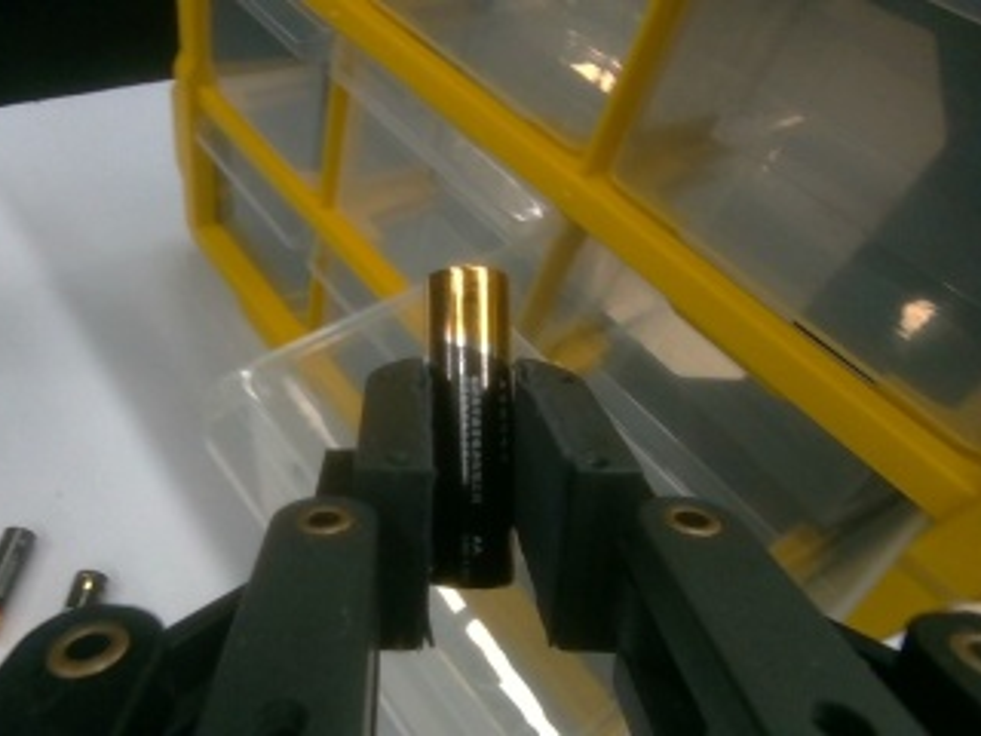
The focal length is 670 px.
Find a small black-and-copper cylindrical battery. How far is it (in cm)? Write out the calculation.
Position in the image: (467, 341)
Edges: (466, 267), (475, 586)
Apparent size = sqrt((475 - 466)**2 + (586 - 267)**2) = 319 px
Physical size ~ 4.7 cm
Depth = focal length * physical size / apparent size = 670 * 4.7 / 319 = 9.9 cm
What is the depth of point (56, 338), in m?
0.383
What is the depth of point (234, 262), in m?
0.419
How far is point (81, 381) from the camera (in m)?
0.368
